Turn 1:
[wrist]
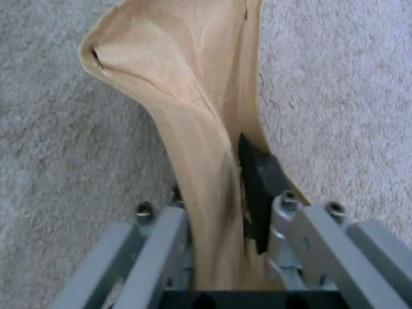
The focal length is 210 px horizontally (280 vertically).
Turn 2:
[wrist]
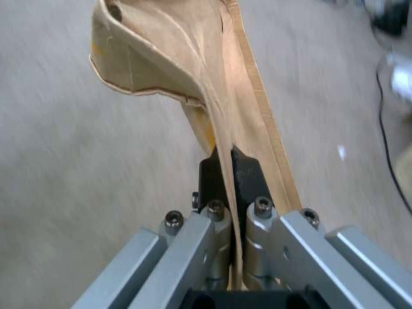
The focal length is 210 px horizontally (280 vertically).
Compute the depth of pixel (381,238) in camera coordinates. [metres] 0.536
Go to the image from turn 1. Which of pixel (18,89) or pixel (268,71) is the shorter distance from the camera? pixel (18,89)
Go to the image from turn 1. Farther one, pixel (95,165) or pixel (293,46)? pixel (293,46)
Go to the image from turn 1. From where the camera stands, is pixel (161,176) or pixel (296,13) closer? pixel (161,176)
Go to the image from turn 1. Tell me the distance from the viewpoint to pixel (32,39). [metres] 0.128
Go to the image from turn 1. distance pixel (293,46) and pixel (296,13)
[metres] 0.027
